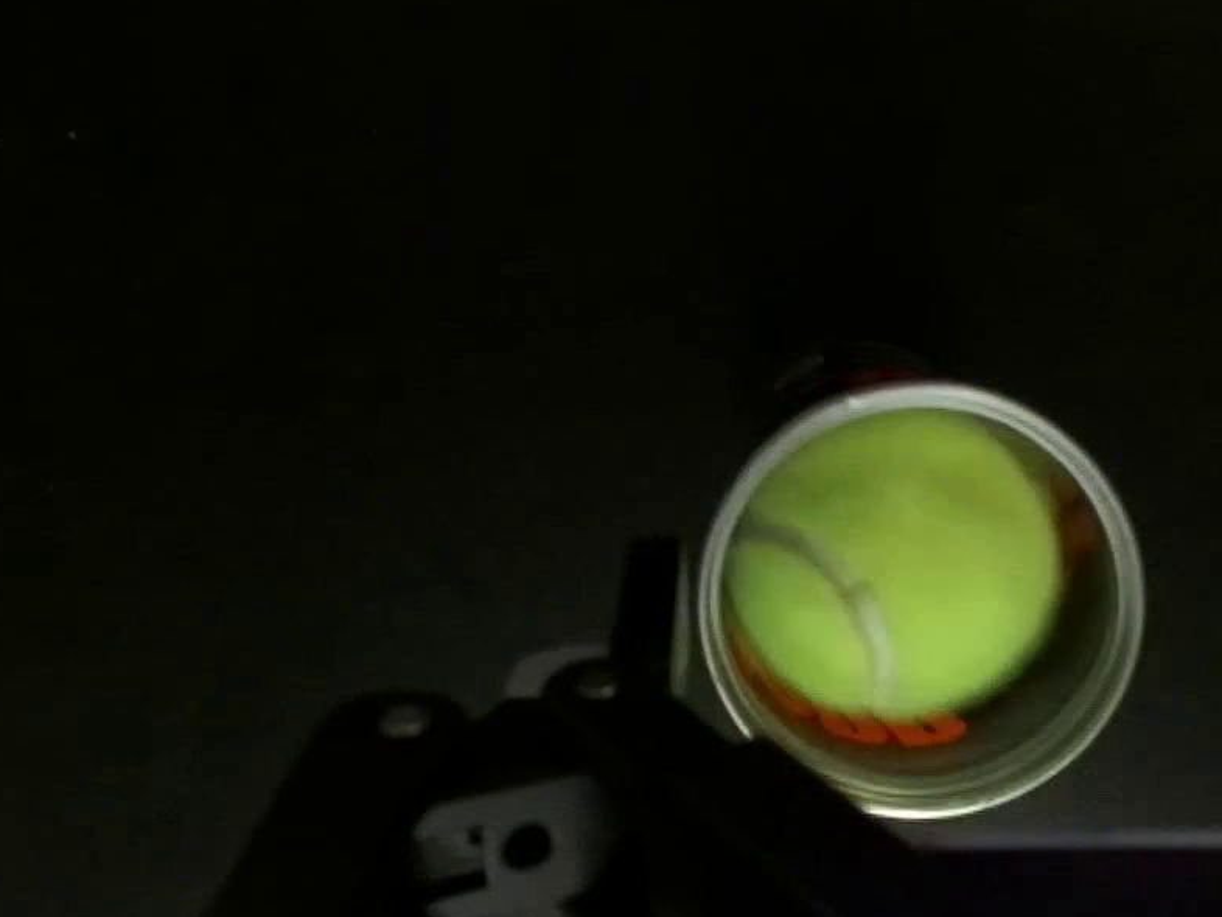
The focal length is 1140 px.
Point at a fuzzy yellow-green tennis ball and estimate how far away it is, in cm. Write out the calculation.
Position in the image: (891, 572)
Opposite edges: (783, 680), (1014, 456)
Size in pixels = sqrt((1014 - 783)^2 + (680 - 456)^2) = 322 px
Actual size ≈ 5.7 cm
Depth = focal length * actual size / size in pixels = 1140 * 5.7 / 322 = 20.2 cm
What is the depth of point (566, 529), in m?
0.420
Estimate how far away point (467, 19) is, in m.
0.392
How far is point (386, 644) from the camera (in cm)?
42.9
